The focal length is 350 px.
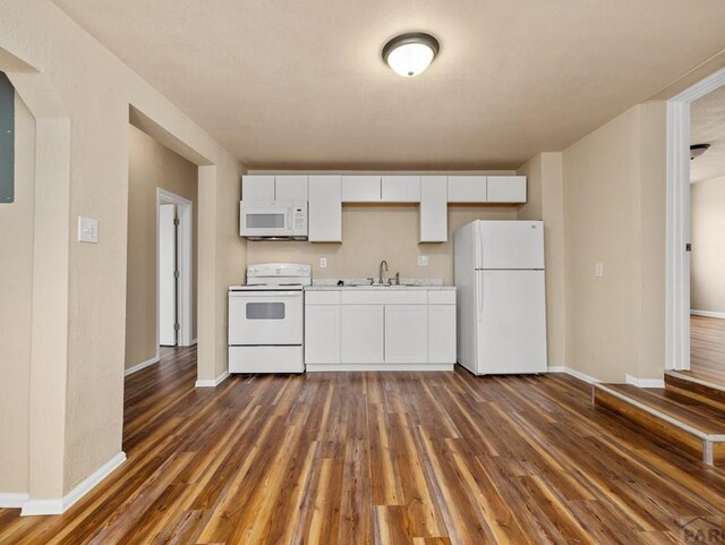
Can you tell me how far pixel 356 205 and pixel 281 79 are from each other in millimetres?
2118

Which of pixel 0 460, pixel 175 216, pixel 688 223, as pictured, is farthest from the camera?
pixel 175 216

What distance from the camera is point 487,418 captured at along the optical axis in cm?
255

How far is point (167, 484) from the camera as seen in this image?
1771 millimetres

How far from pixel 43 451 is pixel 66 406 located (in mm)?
219

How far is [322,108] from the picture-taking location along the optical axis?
8.87 ft

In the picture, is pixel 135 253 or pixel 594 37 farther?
pixel 135 253

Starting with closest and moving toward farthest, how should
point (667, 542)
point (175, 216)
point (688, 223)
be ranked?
point (667, 542), point (688, 223), point (175, 216)

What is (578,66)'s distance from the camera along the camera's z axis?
2178 mm

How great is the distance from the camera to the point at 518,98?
8.43ft

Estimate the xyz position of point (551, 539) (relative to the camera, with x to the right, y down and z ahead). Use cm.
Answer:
(75, 106, 137)

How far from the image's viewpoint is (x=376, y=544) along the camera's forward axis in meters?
1.35

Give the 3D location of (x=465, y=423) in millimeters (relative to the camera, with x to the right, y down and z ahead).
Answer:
(733, 1077, 2471)

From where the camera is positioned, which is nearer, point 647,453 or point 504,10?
point 504,10

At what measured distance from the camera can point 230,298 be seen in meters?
3.62

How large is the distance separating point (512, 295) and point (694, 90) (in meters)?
2.08

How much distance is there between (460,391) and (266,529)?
7.03 ft

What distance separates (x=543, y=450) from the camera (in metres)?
2.08

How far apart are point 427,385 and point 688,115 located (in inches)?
121

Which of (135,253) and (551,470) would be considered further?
(135,253)

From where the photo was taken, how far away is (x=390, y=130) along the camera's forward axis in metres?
3.14

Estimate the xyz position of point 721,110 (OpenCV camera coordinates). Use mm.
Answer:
(3277, -1481, 3158)

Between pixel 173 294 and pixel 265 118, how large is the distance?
3260 mm
